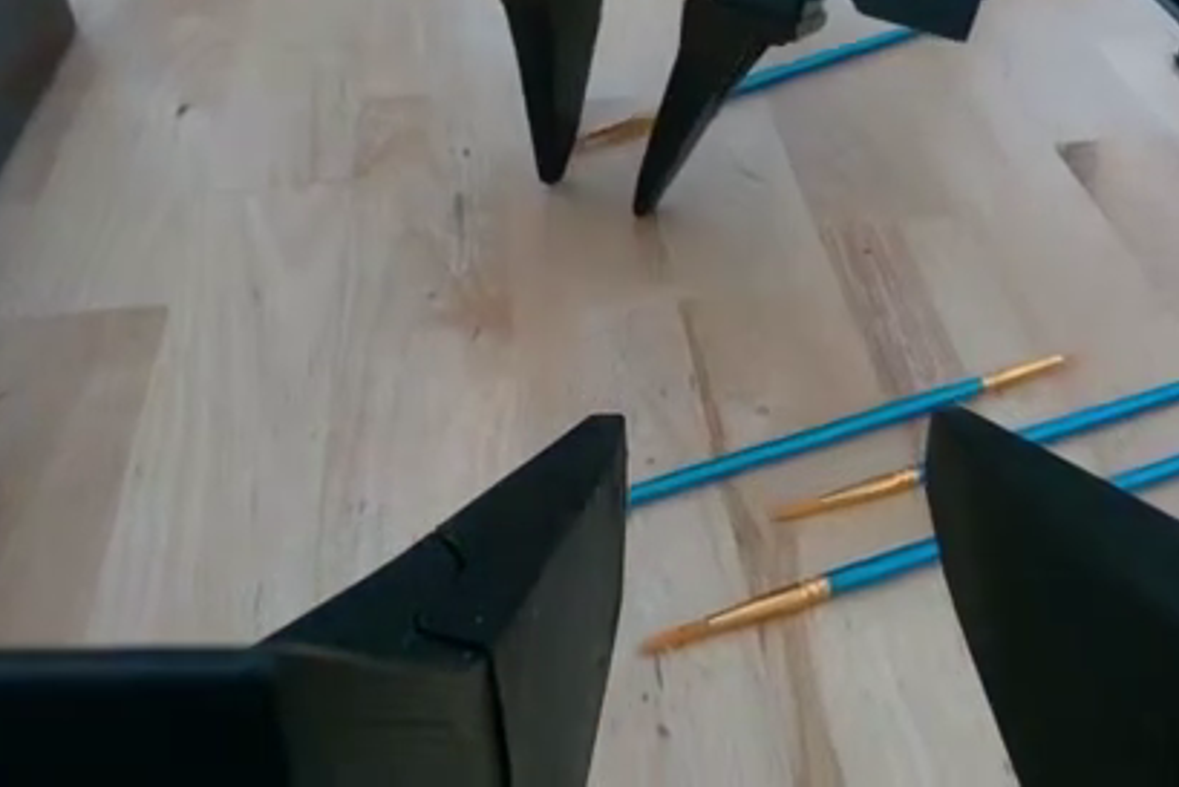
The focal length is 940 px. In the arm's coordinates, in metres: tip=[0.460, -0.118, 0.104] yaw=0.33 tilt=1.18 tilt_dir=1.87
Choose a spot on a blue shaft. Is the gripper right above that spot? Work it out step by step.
Blue shaft: pixel (866, 572)
Where the gripper would land: (711, 775)
Offset right in the picture ≈ 0.035 m
Offset up in the picture ≈ 0.042 m
Picture right, in the arm's axes = (cos(yaw), sin(yaw)) = (cos(0.33), sin(0.33)) = (0.946, 0.324)
Picture up, in the arm's axes = (-sin(yaw), cos(yaw)) = (-0.324, 0.946)
Move = offset right · picture right + offset up · picture up = 0.035 · (0.946, 0.324) + 0.042 · (-0.324, 0.946) = (0.020, 0.051) m
Goal = tip + move = (0.460, -0.118) + (0.020, 0.051) = (0.480, -0.067) m
Length of the move = √(0.020² + 0.051²) = 0.055 m
Lined up (within 0.02 m)? 0.055 ≥ 0.02, so no
